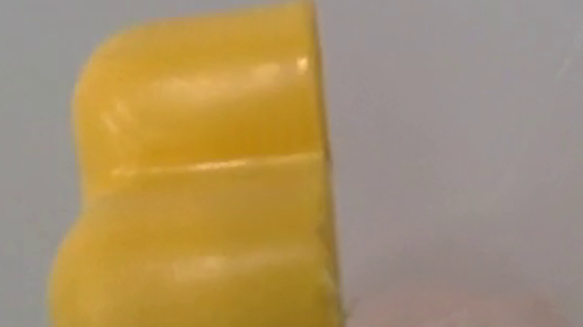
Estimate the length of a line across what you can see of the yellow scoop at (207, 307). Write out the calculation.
True size ~ 2.1 cm
Endpoints: (53, 322), (340, 295)
Size in pixels = sqrt((340 - 53)**2 + (322 - 295)**2) = 288 px
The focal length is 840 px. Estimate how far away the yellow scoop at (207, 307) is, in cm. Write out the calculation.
Depth = focal length * true size / size in pixels = 840 * 2.1 / 288 = 6.1 cm
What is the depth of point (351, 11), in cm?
32.4
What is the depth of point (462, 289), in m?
0.429
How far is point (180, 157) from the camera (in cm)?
6.6
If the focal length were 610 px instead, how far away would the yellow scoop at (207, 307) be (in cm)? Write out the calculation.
Depth = focal length * true size / size in pixels = 610 * 2.1 / 288 = 4.4 cm
